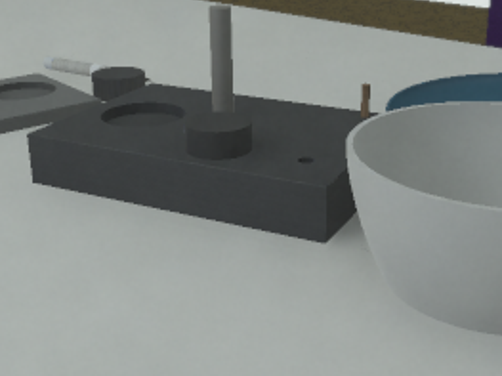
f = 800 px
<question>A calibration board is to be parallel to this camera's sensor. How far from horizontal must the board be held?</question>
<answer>approximately 68°</answer>
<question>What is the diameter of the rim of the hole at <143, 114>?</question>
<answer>approximately 4 centimetres</answer>
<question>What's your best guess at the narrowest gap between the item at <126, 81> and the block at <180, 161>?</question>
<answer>approximately 5 centimetres</answer>
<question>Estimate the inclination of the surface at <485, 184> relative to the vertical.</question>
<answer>approximately 20°</answer>
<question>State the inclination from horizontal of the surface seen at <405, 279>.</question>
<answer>approximately 68°</answer>
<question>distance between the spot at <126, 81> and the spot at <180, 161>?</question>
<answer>approximately 19 centimetres</answer>
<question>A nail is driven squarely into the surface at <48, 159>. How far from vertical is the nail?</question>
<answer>approximately 90°</answer>
